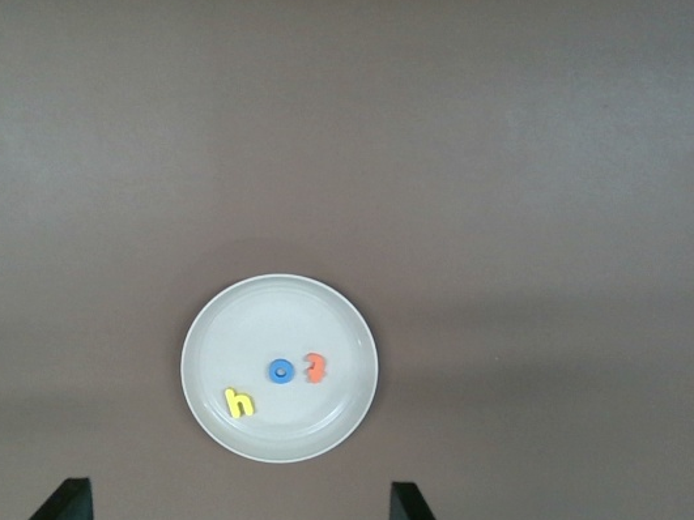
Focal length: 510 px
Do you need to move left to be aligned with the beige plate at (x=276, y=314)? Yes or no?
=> No.
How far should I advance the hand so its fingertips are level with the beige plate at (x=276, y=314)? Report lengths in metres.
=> 0.36 metres.
